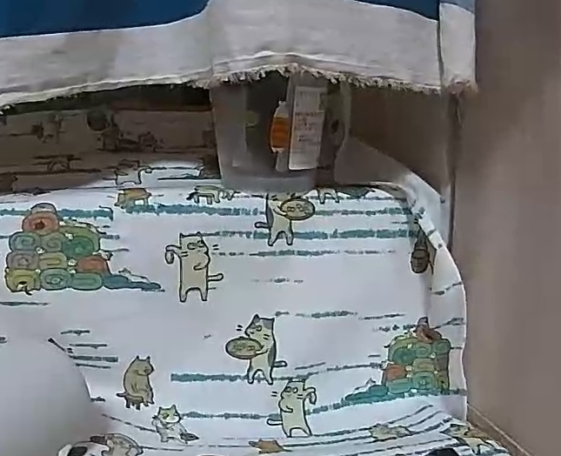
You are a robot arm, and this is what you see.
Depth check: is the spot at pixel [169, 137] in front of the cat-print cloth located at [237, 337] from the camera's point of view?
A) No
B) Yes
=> A
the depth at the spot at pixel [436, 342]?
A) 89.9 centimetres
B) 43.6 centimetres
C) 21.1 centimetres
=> B
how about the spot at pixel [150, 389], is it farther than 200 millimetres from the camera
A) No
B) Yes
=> B
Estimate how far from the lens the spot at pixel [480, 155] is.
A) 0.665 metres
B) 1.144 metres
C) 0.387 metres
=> C
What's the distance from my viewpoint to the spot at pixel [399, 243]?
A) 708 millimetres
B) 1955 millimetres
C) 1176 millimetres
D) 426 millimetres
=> D
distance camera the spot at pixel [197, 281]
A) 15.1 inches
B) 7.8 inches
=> A
